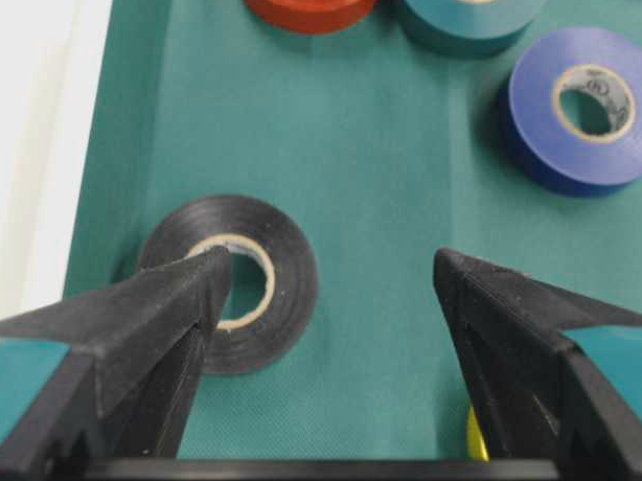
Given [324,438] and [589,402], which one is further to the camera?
[324,438]

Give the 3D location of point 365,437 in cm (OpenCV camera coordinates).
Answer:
(1.7, 7.5, 25.3)

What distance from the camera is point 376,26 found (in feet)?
0.994

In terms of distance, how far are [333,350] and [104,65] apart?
158 millimetres

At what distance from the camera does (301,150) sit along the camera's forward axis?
0.283m

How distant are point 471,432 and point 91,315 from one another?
181mm

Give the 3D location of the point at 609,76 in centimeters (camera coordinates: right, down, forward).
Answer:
(12.3, -7.0, 28.3)

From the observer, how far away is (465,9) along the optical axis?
29.2 centimetres

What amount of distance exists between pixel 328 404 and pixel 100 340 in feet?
0.555

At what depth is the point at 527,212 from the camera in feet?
0.931

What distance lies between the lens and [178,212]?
10.01 inches

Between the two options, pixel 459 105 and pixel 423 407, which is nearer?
pixel 423 407

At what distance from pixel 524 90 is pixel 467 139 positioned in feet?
0.101

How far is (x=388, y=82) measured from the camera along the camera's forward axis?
29.6 centimetres

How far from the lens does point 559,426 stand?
0.328ft

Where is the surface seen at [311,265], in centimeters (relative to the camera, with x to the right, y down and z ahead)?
(-0.4, 0.9, 25.3)

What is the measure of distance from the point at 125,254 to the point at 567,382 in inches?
8.05

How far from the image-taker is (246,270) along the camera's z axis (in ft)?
0.874

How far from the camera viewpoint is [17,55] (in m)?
0.283

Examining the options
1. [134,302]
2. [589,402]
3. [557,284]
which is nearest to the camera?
[589,402]

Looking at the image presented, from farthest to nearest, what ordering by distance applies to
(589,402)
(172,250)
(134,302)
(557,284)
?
(557,284), (172,250), (134,302), (589,402)

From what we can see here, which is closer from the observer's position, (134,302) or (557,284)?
(134,302)

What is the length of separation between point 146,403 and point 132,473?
53 mm
